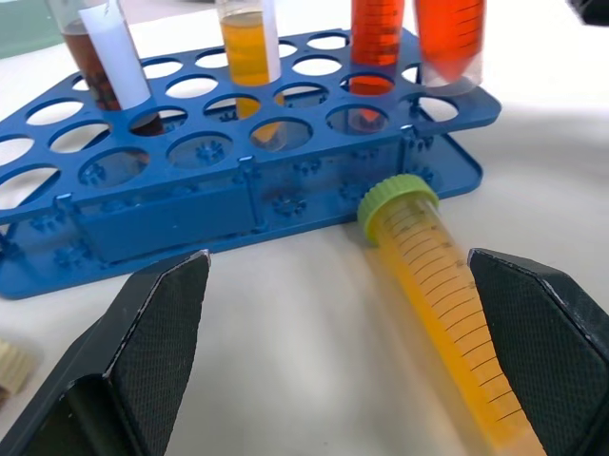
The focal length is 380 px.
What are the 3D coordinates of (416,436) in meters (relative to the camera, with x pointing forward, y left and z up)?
(0.119, -0.036, -0.067)

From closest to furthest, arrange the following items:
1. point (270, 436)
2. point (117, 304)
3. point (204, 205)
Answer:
1. point (117, 304)
2. point (270, 436)
3. point (204, 205)

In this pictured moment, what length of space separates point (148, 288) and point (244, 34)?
0.156 meters

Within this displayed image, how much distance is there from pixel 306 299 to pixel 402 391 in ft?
0.167

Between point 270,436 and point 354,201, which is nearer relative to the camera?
point 270,436

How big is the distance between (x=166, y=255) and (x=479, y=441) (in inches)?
5.62

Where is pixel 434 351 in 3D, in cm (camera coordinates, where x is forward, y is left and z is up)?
(13.9, -4.8, -4.5)

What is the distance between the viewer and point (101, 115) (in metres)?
0.189

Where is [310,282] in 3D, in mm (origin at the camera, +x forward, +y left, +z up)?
(164, -2, -23)

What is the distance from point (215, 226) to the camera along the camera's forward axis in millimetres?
170

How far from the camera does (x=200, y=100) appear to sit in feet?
0.635

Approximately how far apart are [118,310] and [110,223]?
0.334ft

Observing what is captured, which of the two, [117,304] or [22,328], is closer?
[117,304]

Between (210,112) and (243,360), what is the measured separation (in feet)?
0.421

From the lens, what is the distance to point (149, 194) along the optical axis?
15.4 cm

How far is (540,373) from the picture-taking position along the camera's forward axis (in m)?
0.071

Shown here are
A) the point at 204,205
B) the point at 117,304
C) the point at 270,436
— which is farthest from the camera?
the point at 204,205

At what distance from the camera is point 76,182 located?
0.495 ft

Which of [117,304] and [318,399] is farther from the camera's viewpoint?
[318,399]

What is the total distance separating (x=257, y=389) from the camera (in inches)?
5.19

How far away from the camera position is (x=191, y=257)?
0.290ft

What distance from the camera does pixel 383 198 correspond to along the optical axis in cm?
16.0

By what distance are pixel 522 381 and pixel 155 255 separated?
0.150 m
